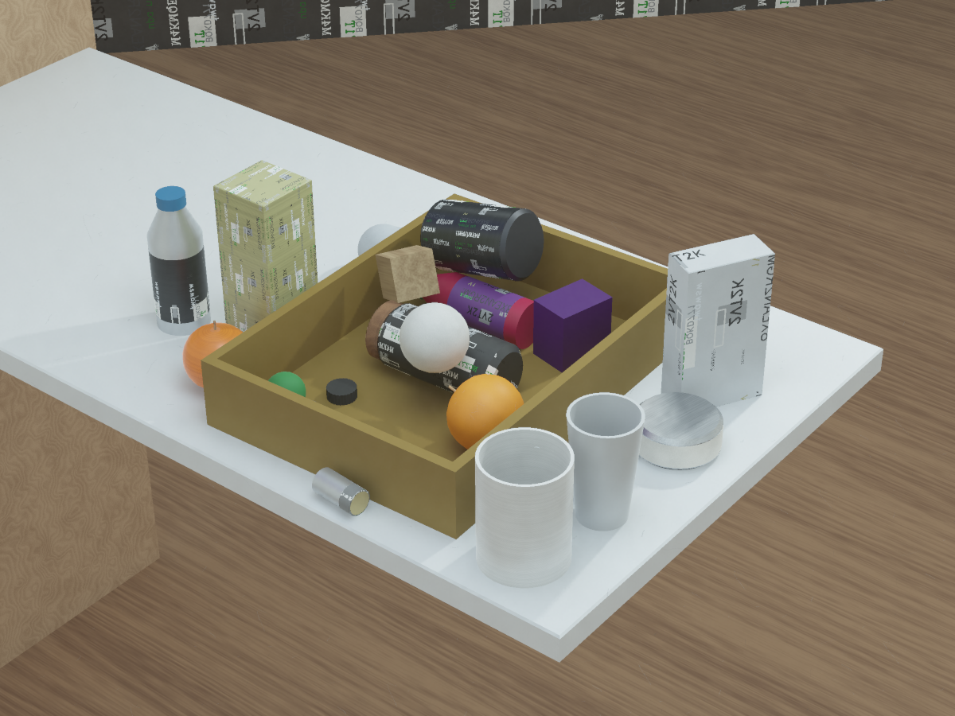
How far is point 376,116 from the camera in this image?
4392 mm

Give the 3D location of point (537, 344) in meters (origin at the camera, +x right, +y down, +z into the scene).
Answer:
(0.061, -0.014, 1.956)

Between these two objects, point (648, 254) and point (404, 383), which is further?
point (648, 254)

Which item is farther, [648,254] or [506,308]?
[648,254]

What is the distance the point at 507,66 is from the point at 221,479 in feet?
9.527

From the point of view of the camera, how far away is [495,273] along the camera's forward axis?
1.964 meters

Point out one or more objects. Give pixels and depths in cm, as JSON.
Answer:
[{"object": "battery", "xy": [341, 491], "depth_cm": 174.8}, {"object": "can", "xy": [680, 431], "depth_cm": 180.1}]

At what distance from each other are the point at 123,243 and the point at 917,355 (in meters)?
1.855

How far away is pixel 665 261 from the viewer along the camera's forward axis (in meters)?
3.854

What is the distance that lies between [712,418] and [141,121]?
0.941 meters

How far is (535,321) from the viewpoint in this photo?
194.3cm

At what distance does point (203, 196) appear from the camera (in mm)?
2253

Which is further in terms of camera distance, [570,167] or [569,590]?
[570,167]

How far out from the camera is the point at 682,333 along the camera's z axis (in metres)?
1.832

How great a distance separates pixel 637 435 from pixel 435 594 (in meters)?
0.226

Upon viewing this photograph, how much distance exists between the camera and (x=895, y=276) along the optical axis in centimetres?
380.1

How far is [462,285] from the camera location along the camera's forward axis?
1.986m

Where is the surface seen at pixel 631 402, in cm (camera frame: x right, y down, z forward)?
(13.6, 4.0, 171.1)
